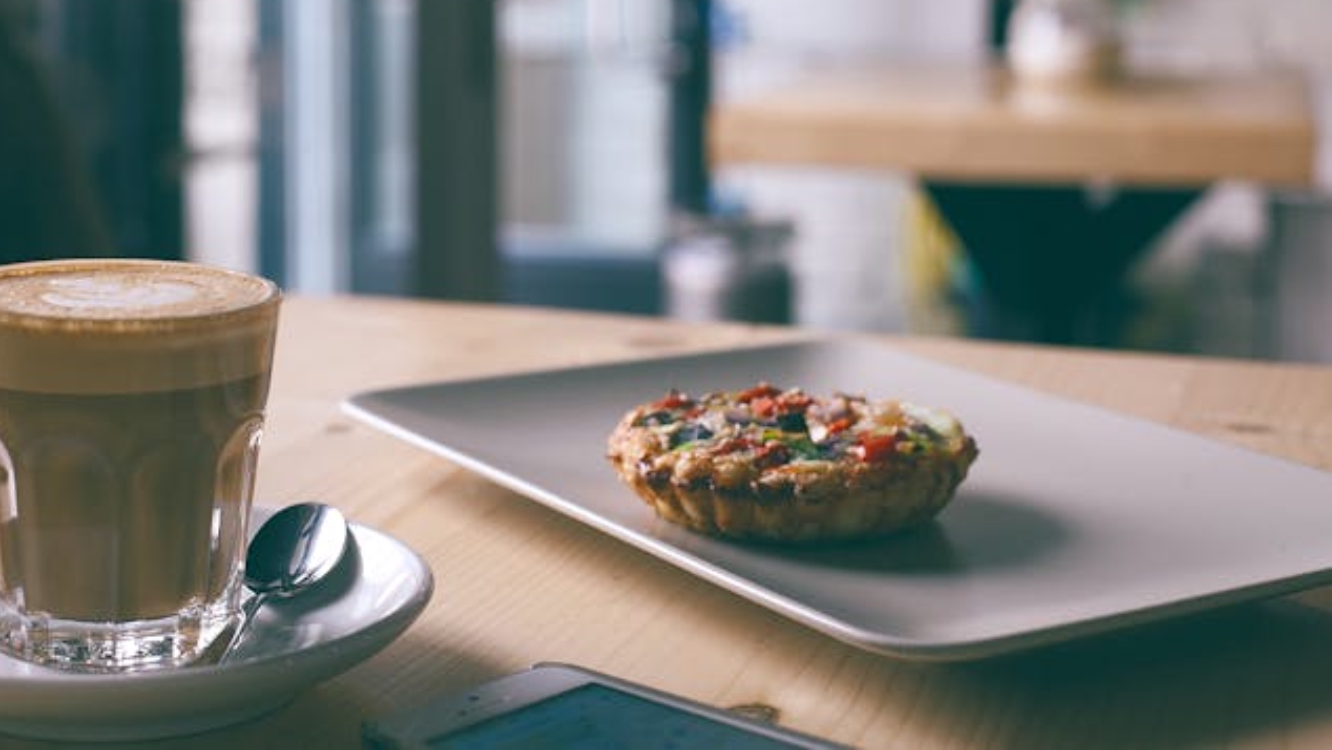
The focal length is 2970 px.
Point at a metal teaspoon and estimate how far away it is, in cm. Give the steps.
Pixel: (288, 557)
Edge pixels: (215, 660), (333, 507)
Apparent span = sqrt((333 - 215)^2 + (660 - 507)^2) = 193 px
Real span: about 4.9 cm
Depth = focal length * real span / apparent span = 2970 * 4.9 / 193 = 75.4 cm
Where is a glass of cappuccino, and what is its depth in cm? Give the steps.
Pixel: (112, 450)
Edge pixels: (108, 669), (112, 261)
Apparent span = sqrt((112 - 108)^2 + (669 - 261)^2) = 408 px
Real span: about 9.8 cm
Depth = focal length * real span / apparent span = 2970 * 9.8 / 408 = 71.3 cm
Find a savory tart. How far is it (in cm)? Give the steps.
Pixel: (791, 463)
Edge pixels: (610, 459), (967, 467)
Apparent span = sqrt((967 - 610)^2 + (467 - 459)^2) = 357 px
Real span: about 9.4 cm
Depth = focal length * real span / apparent span = 2970 * 9.4 / 357 = 78.2 cm
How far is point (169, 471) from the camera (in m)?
0.714
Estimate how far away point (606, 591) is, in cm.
77.8
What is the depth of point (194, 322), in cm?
70.4
